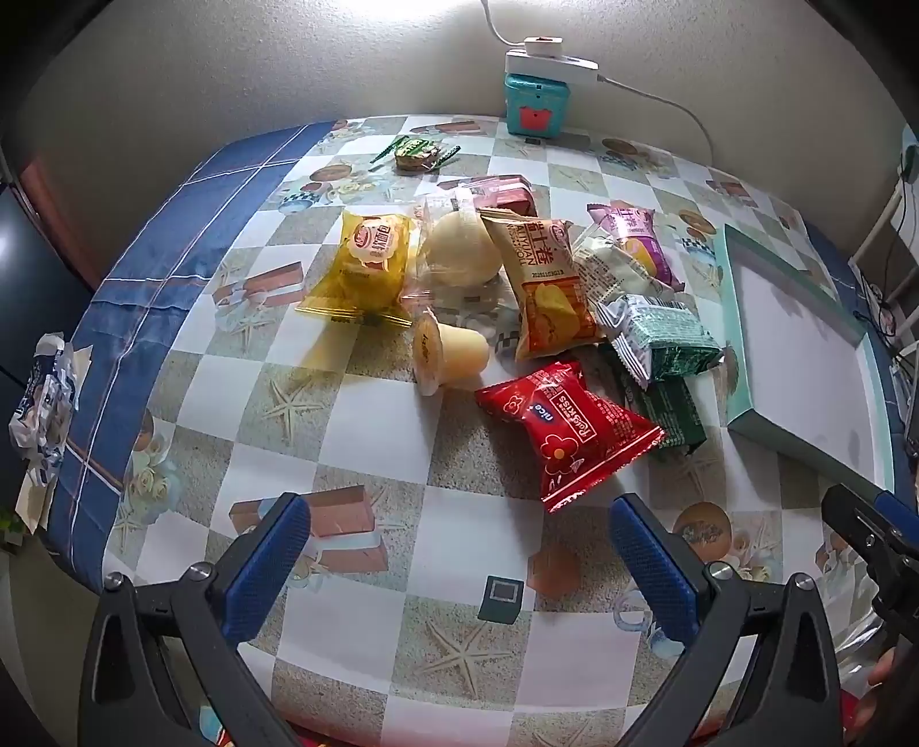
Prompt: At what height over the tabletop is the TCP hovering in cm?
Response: The tips are 6.0 cm up.

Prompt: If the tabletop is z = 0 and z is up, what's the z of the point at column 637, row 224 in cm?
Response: It's 3.8 cm up.

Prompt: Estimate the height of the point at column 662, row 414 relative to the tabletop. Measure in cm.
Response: It's 2.5 cm up.

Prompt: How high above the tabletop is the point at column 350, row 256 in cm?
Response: It's 4.2 cm up.

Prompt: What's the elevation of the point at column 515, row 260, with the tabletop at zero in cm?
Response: It's 4.3 cm up.

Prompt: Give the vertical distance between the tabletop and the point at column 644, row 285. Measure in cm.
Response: Its height is 3.5 cm.

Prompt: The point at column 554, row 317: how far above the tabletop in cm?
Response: It's 2.7 cm up.

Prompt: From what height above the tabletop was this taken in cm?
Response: It's 19.3 cm up.

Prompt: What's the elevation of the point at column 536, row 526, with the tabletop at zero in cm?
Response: Its height is 0.0 cm.

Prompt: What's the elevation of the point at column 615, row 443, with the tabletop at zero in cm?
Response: Its height is 3.7 cm.

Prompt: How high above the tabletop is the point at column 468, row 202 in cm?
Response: Its height is 4.9 cm.

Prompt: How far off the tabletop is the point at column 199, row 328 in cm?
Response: It's 0.0 cm up.

